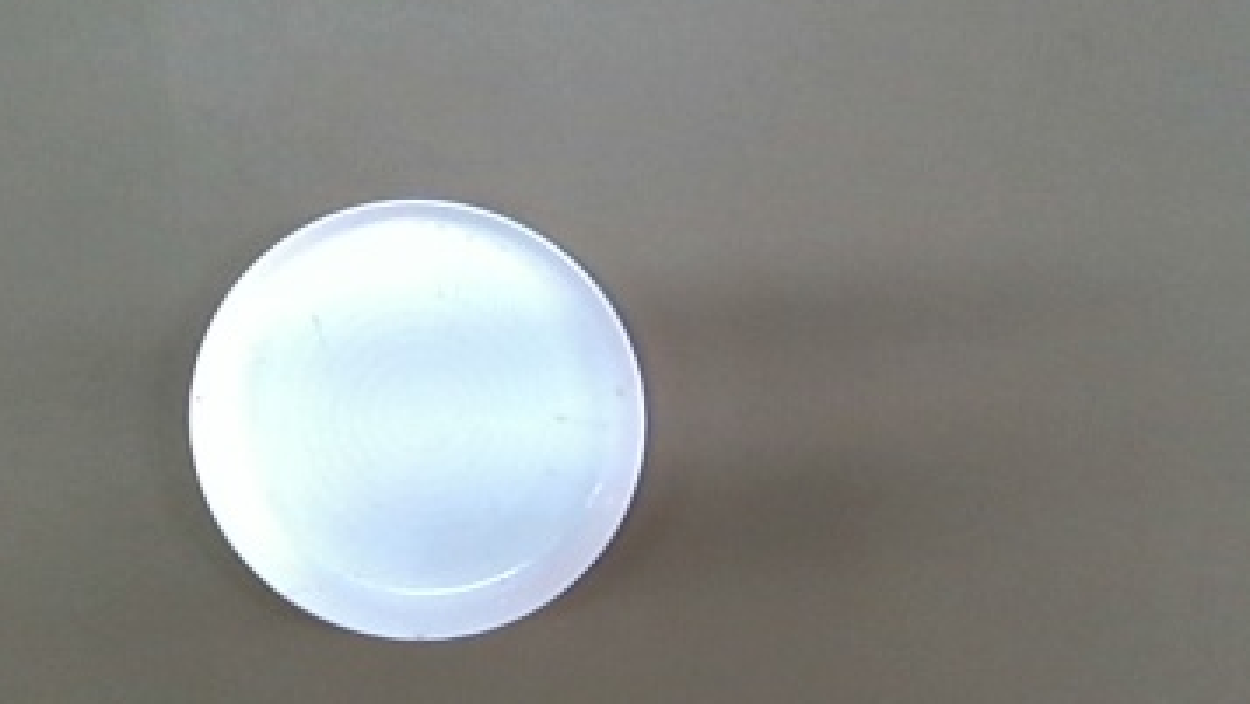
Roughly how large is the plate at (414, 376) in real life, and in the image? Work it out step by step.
True size ≈ 18.6 cm
Opposite edges: (190, 420), (646, 420)
Size in pixels = 646 − 190 = 456 px
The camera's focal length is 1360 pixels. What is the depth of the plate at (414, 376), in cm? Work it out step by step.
Depth = focal length × true size / size in pixels = 1360 × 18.6 / 456 = 55.5 cm
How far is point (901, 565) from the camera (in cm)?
59.0
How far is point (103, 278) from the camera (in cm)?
55.6
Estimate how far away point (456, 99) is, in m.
0.547
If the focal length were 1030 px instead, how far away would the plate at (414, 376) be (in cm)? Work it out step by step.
Depth = focal length × true size / size in pixels = 1030 × 18.6 / 456 = 42.0 cm
